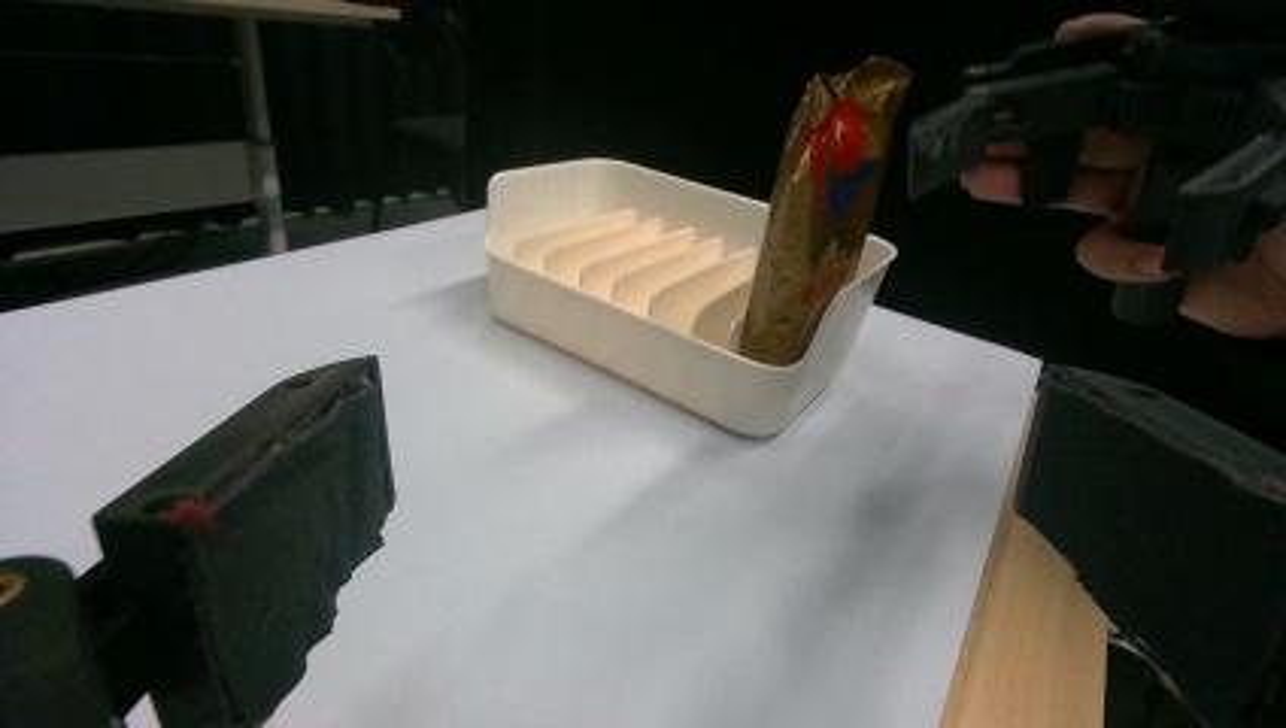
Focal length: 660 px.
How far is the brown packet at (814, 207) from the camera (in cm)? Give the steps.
Real size ≈ 4.7 cm
Endpoints: (773, 196), (869, 222)
Size in the image = sqrt((869 - 773)^2 + (222 - 196)^2) = 99 px
Depth = focal length * real size / size in the image = 660 * 4.7 / 99 = 31.3 cm
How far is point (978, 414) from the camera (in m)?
0.421
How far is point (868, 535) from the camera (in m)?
0.305
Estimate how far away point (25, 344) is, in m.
0.345
